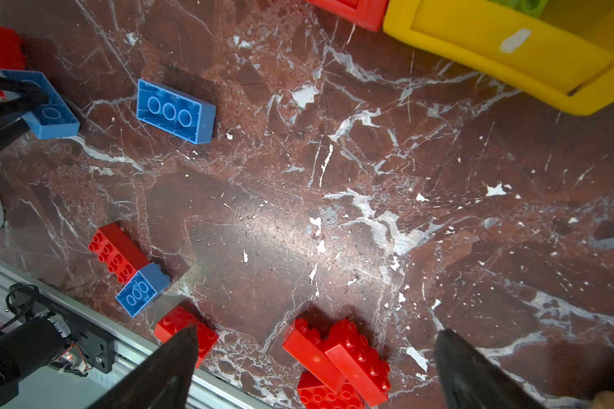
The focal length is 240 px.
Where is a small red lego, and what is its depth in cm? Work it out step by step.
Position in the image: (115, 249)
Edge pixels: (97, 230), (135, 273)
Apparent span = √((135 − 97)² + (273 − 230)²) = 57 px
Physical span ≈ 6.3 cm
Distance = focal length × physical span / apparent span = 240 × 6.3 / 57 = 26.5 cm
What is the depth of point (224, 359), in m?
0.30
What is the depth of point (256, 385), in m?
0.30
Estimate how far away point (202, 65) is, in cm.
21.1
